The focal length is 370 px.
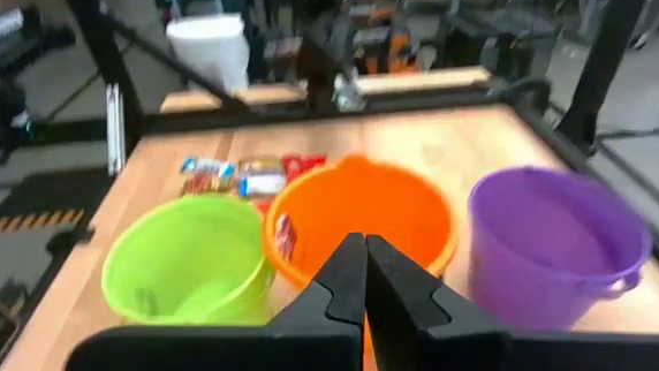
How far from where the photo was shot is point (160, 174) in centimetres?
62.7

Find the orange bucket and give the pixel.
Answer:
[358,224]

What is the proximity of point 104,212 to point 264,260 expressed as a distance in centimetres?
37.4

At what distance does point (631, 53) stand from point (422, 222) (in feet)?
12.614

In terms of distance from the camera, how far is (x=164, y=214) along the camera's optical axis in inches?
14.94

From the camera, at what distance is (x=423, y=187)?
1.170 feet

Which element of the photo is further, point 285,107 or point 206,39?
point 206,39

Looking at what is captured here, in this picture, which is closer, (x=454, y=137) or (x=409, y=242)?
(x=409, y=242)

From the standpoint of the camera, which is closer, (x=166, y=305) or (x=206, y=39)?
(x=166, y=305)

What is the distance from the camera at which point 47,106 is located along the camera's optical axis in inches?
109.67

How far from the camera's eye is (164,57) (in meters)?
0.635

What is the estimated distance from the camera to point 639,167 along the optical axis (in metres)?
1.878

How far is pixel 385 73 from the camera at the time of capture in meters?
2.130

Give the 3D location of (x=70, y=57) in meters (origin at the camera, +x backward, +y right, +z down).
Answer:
(-3.596, -2.507, -1.247)

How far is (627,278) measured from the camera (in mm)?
291

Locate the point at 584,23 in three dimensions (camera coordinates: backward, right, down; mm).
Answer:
(-3341, 2319, -1471)

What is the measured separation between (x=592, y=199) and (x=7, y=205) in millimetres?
2540

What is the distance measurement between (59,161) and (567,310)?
8.931 feet
